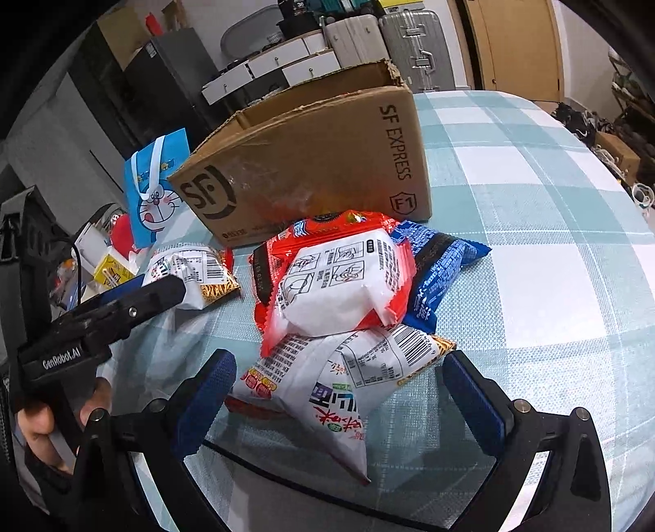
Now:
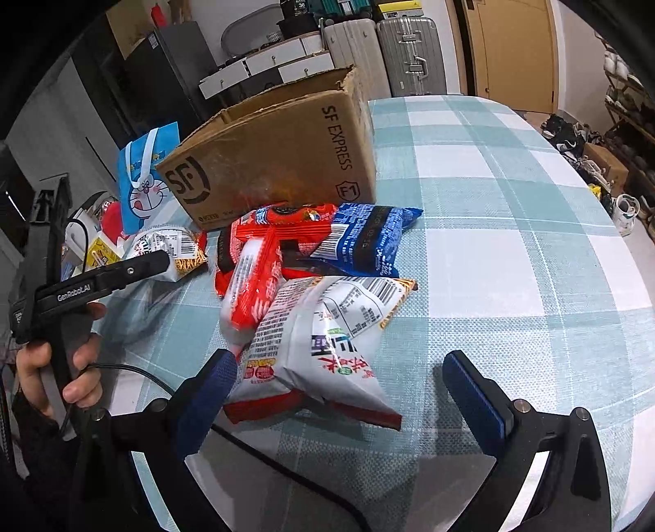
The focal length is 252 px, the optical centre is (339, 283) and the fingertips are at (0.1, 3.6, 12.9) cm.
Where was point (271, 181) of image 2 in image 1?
[311, 192]
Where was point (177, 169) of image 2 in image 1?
[195, 180]
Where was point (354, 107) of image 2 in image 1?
[414, 106]
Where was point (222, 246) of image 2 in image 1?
[259, 272]
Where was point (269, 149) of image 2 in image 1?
[311, 155]
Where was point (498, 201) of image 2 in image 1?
[551, 212]
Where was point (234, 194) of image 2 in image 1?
[265, 207]
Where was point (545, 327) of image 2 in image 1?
[607, 349]
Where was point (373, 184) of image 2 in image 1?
[429, 195]
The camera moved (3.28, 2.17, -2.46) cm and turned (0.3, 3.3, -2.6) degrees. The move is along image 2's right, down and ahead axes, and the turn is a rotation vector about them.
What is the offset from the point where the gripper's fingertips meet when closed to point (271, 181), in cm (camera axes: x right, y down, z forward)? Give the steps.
In image 1: (311, 192)
Lens distortion: too large to triangulate
Estimated depth ≈ 20.6 cm
Right of the camera ≈ -6.1 cm
Down from the camera ≈ -9.1 cm
Offset = (right, down, depth) - fingertips = (-6.1, -9.1, 20.6) - (0.1, 3.6, 12.9) = (-6.2, -12.7, 7.7) cm
Between the fingers? no
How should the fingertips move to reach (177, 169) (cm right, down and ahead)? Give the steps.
In image 1: (195, 180)
Lens distortion: too large to triangulate
Estimated depth ≈ 19.7 cm
Right of the camera ≈ -16.4 cm
Down from the camera ≈ -11.6 cm
Offset = (right, down, depth) - fingertips = (-16.4, -11.6, 19.7) - (0.1, 3.6, 12.9) = (-16.5, -15.2, 6.8) cm
Between the fingers? no
